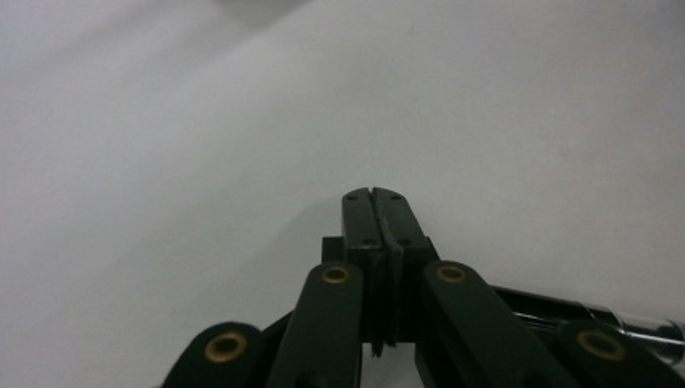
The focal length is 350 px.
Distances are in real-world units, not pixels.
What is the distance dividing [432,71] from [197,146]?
0.096 metres

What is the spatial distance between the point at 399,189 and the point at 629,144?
0.274 ft

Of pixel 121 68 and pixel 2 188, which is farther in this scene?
pixel 121 68

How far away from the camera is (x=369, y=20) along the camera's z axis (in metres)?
0.154

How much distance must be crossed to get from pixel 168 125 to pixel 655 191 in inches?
6.89

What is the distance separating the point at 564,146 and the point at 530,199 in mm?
26

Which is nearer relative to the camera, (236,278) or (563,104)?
(236,278)

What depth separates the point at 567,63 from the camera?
139mm

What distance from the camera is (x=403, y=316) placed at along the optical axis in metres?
0.076

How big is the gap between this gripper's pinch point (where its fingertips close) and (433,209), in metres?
0.021

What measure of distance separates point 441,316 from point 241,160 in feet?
0.303

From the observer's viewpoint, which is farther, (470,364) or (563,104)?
(563,104)

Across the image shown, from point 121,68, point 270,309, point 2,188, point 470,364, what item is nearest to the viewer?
point 470,364

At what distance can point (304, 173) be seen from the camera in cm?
12.5

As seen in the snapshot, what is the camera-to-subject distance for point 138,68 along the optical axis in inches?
5.88

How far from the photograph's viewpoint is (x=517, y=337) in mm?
54

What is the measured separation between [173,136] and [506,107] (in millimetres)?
127

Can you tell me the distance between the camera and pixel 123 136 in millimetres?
135

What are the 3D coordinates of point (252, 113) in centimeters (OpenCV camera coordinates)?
(-3.5, -3.1, 13.6)

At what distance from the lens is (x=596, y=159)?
12.1 centimetres

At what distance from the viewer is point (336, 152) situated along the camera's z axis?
0.127 metres

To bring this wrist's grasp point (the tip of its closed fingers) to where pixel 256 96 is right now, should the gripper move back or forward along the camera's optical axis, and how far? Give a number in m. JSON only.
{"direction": "forward", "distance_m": 0.026}

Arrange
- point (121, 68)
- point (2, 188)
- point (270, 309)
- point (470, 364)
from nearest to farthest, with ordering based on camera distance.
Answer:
1. point (470, 364)
2. point (270, 309)
3. point (2, 188)
4. point (121, 68)

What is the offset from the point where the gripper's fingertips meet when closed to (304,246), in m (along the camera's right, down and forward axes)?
(-0.022, 0.009, 0.000)

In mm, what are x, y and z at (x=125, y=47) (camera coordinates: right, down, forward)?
(-97, -65, 155)

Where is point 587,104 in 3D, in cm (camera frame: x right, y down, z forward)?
(9.2, -3.4, 13.1)

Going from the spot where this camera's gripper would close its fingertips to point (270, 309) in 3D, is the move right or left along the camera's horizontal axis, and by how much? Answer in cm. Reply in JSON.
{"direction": "left", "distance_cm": 3.1}
